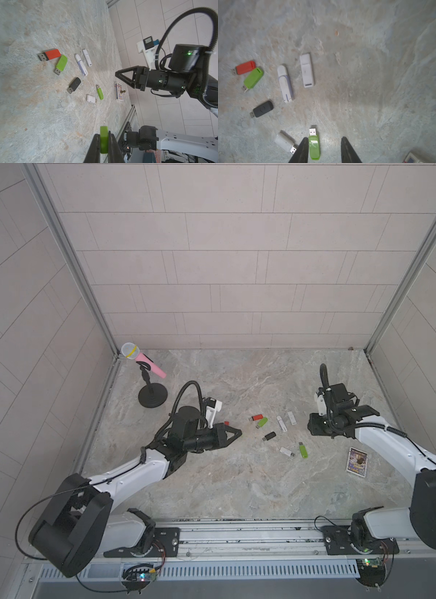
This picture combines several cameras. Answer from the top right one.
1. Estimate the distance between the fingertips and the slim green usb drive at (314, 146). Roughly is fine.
The separation between the fingertips and the slim green usb drive at (314, 146) measures 0.10 m.
